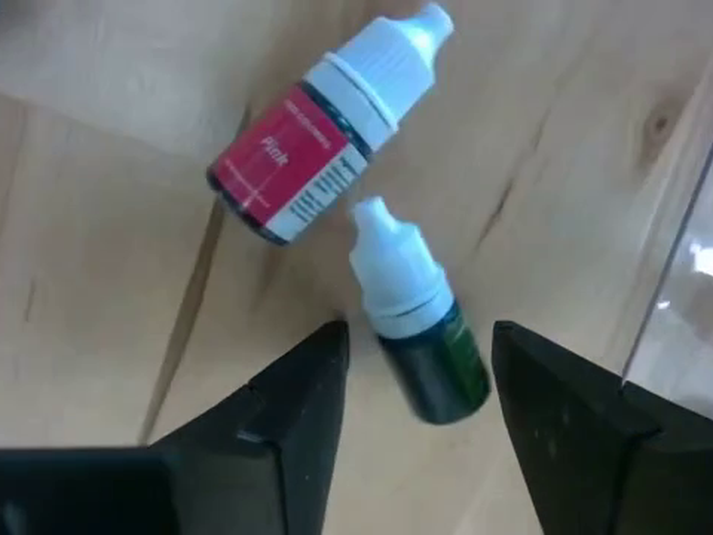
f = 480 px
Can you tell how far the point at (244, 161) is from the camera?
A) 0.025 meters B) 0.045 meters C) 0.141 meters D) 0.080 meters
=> D
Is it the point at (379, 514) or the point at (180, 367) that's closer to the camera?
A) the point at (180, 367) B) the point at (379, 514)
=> A
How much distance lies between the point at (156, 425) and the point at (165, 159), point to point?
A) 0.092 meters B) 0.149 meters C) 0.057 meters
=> C
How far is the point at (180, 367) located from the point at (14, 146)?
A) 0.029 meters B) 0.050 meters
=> B
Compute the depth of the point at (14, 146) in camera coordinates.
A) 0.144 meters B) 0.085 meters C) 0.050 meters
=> B
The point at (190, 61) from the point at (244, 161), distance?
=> 0.021 meters
